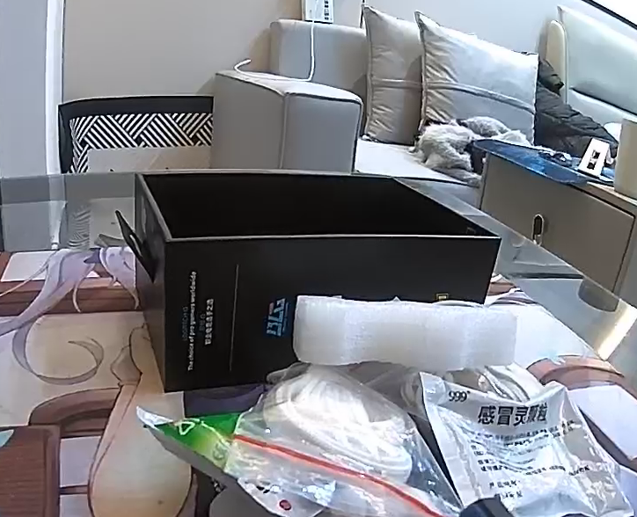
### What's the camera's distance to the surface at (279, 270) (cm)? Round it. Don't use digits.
Twenty-three centimetres.

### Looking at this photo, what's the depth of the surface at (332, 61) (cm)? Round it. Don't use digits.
One hundred seventy-seven centimetres.

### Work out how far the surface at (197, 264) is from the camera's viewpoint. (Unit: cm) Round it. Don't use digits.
Twenty-two centimetres.

